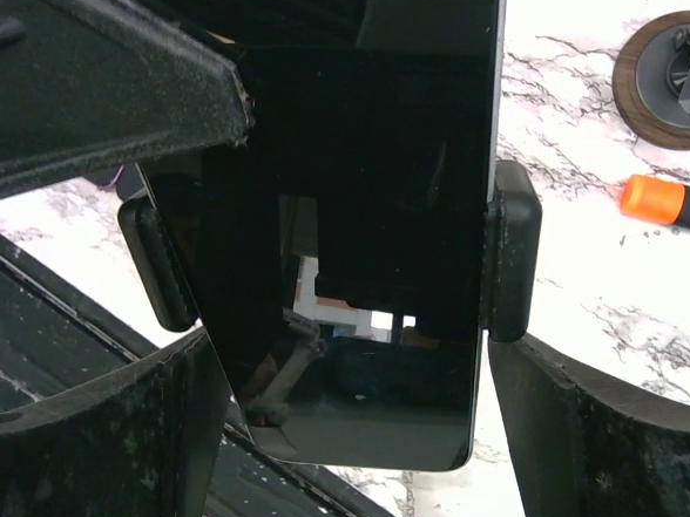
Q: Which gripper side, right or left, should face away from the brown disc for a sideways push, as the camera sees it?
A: left
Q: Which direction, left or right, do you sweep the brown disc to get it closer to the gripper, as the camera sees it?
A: left
